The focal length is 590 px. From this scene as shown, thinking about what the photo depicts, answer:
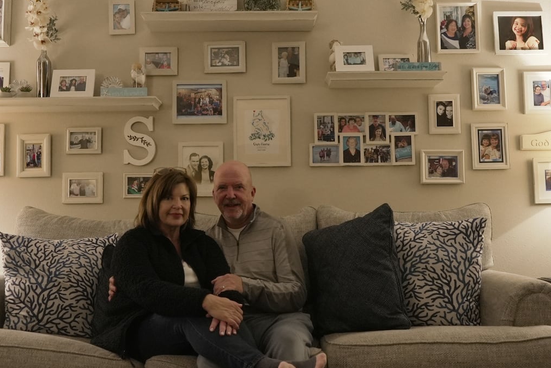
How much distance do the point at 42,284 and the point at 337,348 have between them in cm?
113

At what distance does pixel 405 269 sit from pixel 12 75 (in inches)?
88.9

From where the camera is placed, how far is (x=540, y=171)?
124 inches

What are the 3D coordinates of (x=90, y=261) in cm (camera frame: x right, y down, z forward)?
(-74, 31, 230)

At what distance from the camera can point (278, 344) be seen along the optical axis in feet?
6.57

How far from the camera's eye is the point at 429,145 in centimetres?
317

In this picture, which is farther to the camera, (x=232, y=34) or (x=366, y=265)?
(x=232, y=34)

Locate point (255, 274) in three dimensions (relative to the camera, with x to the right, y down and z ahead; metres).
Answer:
(-0.08, 0.37, 2.36)

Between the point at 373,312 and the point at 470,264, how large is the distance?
0.48 meters

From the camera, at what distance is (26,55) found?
3.12 meters

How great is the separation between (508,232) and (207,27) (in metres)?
1.91

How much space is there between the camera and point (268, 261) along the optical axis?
2375 mm

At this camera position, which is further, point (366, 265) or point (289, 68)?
point (289, 68)

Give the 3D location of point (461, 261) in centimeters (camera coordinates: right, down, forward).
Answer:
(73, 30, 234)

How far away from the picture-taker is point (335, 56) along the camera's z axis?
3.06 meters

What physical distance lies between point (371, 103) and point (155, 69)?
3.83 feet

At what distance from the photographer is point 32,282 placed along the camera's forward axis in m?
2.19

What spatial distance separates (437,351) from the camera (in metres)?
1.91

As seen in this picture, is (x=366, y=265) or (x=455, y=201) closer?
(x=366, y=265)

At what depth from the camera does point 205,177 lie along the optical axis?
3.08 m

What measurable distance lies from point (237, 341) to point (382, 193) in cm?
156
